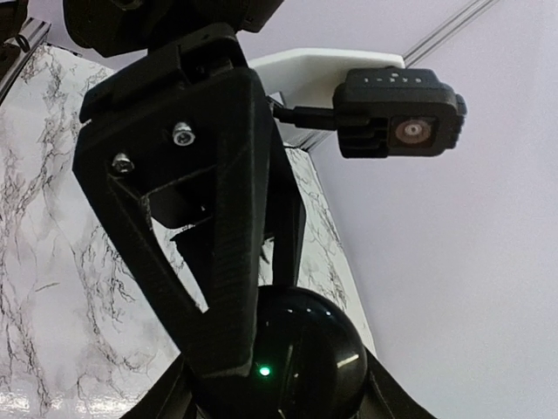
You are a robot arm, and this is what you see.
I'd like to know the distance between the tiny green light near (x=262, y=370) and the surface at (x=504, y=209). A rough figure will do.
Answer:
From the tiny green light near (x=262, y=370) to the surface at (x=504, y=209) it is 0.58m.
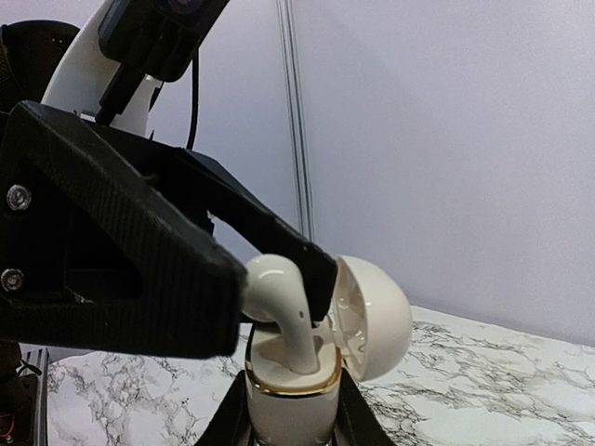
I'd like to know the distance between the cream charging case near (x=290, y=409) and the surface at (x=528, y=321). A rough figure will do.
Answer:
From the cream charging case near (x=290, y=409) to the surface at (x=528, y=321) it is 0.60m.
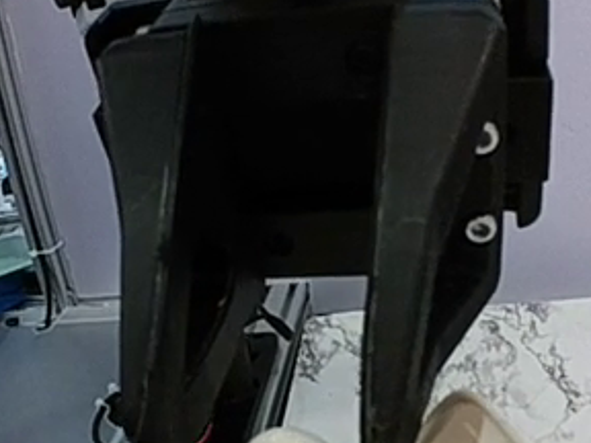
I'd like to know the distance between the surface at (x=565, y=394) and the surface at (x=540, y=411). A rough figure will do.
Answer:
From the surface at (x=565, y=394) to the surface at (x=540, y=411) it is 0.03m.
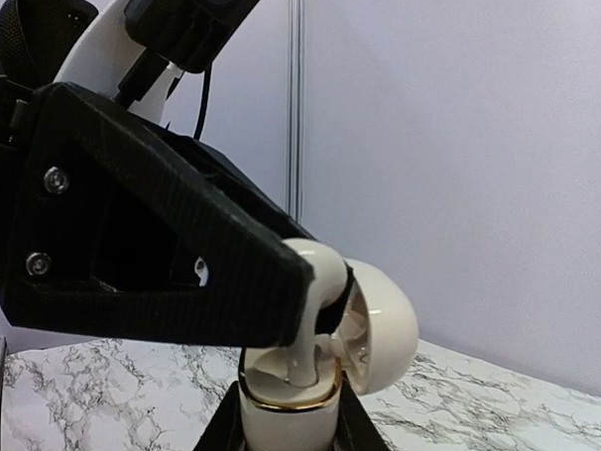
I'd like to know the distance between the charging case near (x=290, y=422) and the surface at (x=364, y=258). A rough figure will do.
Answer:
From the charging case near (x=290, y=422) to the surface at (x=364, y=258) it is 0.70m.
